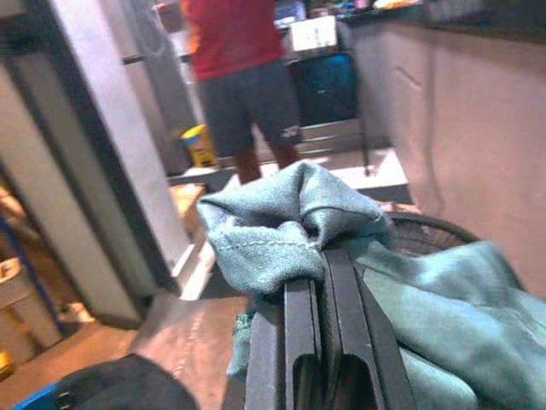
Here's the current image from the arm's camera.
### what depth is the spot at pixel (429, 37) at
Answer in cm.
About 95.3 cm.

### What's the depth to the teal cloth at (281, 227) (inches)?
About 4.0 in.

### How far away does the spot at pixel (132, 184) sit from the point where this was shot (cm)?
About 111.2 cm.

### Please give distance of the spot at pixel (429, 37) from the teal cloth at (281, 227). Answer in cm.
About 105.6 cm.

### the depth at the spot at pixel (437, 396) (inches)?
About 3.4 in.

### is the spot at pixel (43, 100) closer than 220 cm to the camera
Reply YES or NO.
YES.

